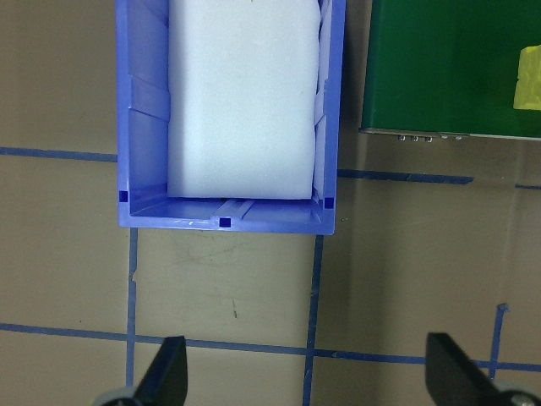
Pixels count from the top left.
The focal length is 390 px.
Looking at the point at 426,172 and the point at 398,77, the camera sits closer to the point at 398,77.
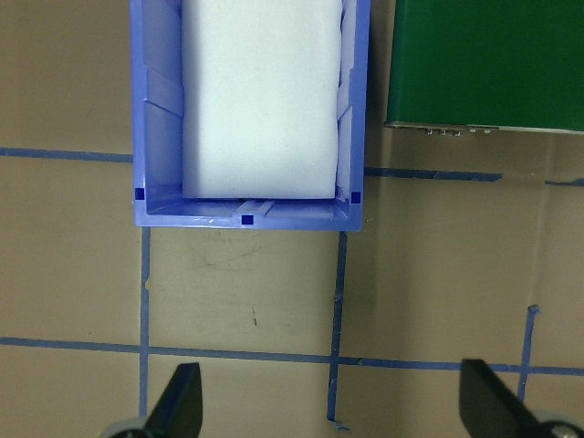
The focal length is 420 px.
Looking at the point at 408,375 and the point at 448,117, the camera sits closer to the point at 448,117.
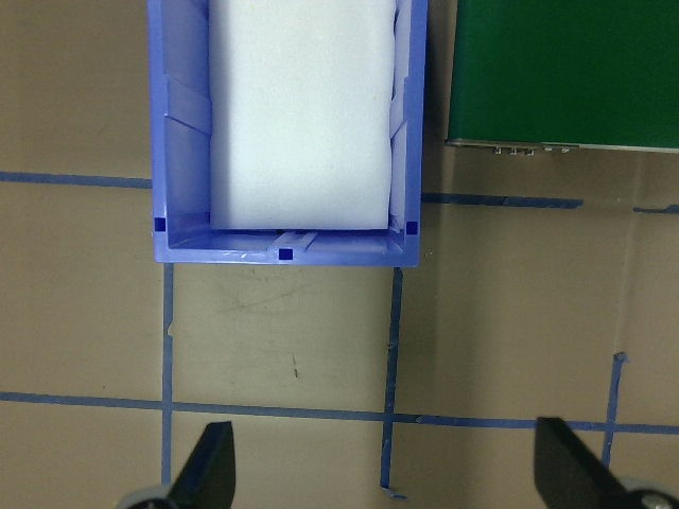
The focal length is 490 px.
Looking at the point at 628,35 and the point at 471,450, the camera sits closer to the point at 628,35.
